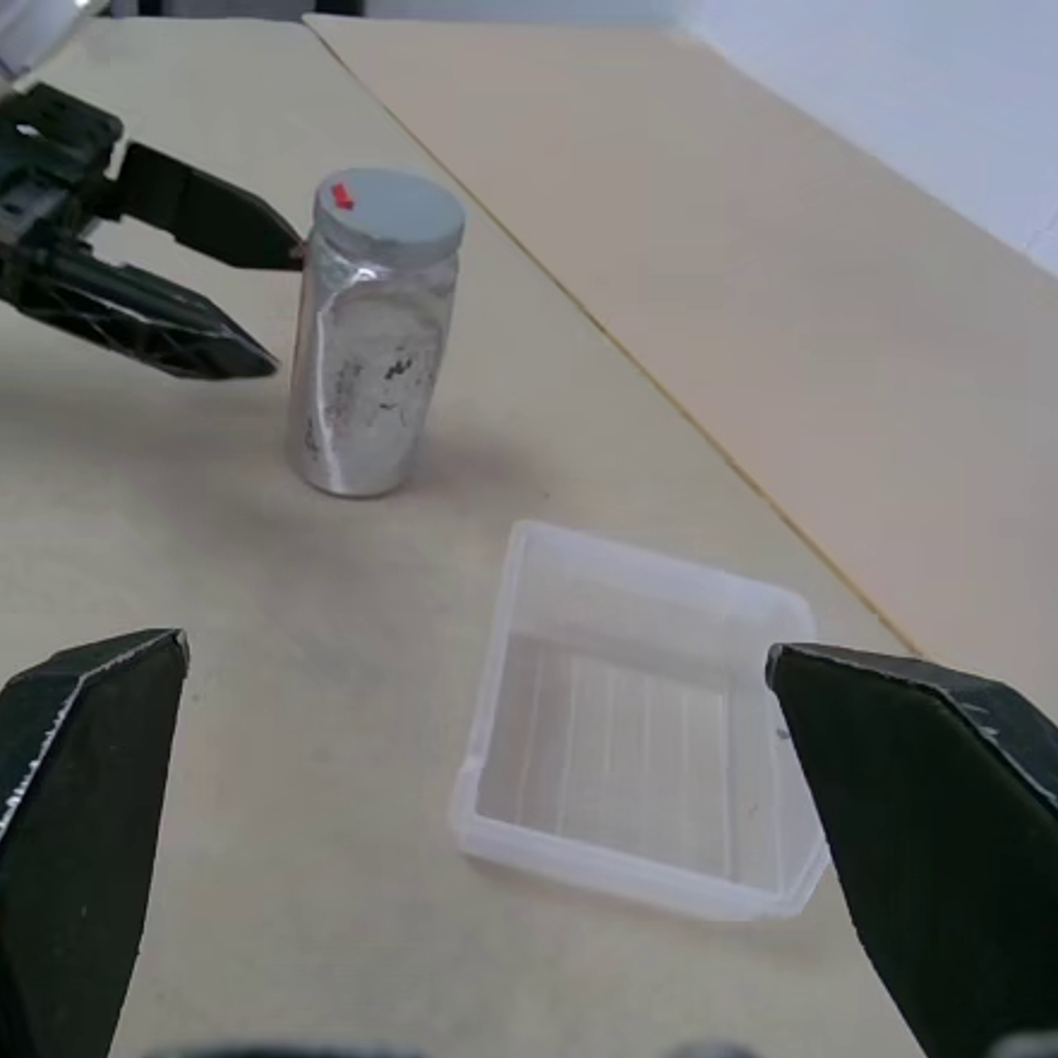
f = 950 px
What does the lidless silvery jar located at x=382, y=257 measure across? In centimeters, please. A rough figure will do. I'd put it at 5 cm.
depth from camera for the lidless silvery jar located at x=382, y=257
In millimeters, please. The lidless silvery jar located at x=382, y=257 sits about 296 mm away.
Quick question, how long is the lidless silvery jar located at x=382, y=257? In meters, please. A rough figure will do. I'd guess 0.11 m.
